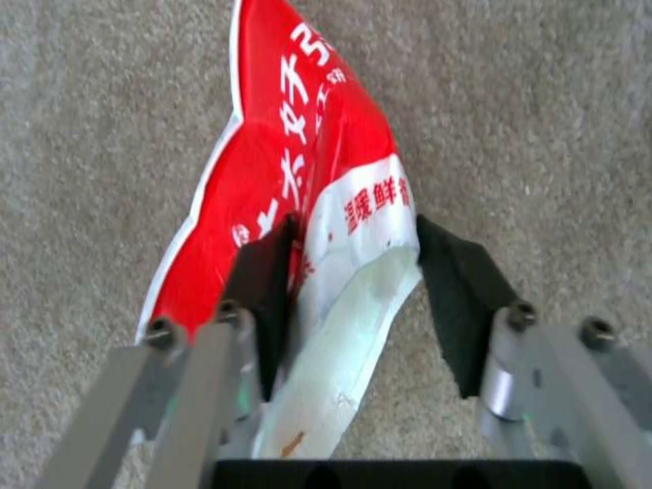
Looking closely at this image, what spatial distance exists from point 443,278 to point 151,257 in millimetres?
132

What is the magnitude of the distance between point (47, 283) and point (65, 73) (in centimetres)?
8.0

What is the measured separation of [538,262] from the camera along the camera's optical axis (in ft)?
0.430

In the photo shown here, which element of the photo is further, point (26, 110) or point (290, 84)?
point (26, 110)

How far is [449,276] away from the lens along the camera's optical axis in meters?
0.097

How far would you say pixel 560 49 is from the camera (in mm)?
122

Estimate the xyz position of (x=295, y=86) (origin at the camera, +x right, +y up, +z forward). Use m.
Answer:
(-0.012, 0.044, 0.123)

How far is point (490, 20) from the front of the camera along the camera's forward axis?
126mm

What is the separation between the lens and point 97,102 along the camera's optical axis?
6.07 inches

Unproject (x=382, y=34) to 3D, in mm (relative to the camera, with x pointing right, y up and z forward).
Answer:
(23, 64, 135)

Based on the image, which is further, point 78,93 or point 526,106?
point 78,93

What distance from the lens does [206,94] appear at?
0.146m

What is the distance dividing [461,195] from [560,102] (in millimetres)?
43

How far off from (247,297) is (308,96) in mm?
63

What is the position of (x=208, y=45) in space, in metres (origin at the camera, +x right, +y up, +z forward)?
(-0.052, 0.065, 0.144)

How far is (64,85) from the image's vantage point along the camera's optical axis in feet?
0.516

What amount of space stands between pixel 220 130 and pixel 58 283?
106 millimetres

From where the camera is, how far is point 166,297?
0.154 m

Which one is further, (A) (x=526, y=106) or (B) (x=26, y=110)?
(B) (x=26, y=110)

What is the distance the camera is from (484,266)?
0.303 ft

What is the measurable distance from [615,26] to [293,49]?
0.116 meters
